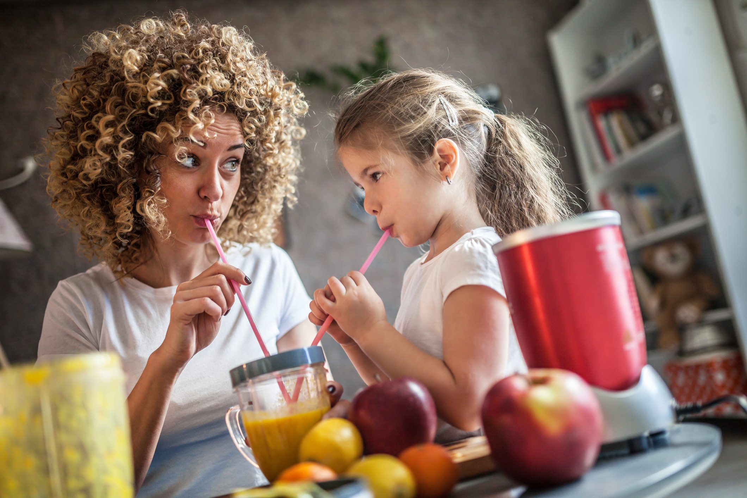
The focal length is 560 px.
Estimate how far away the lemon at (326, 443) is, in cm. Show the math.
Opposite edges: (299, 447), (363, 447)
True size ≈ 6.5 cm
Apparent size = 363 - 299 = 64 px
Distance from the camera = focal length · true size / apparent size = 560 · 6.5 / 64 = 56.9 cm
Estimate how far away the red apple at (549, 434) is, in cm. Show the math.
Opposite edges: (483, 426), (602, 426)
True size ≈ 9.9 cm
Apparent size = 602 - 483 = 119 px
Distance from the camera = focal length · true size / apparent size = 560 · 9.9 / 119 = 46.6 cm
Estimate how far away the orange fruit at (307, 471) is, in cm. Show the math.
Opposite edges: (279, 475), (337, 475)
True size ≈ 5.0 cm
Apparent size = 337 - 279 = 58 px
Distance from the camera = focal length · true size / apparent size = 560 · 5.0 / 58 = 48.3 cm
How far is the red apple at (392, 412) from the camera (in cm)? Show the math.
Opposite edges: (348, 416), (436, 416)
True size ≈ 9.5 cm
Apparent size = 436 - 348 = 88 px
Distance from the camera = focal length · true size / apparent size = 560 · 9.5 / 88 = 60.5 cm
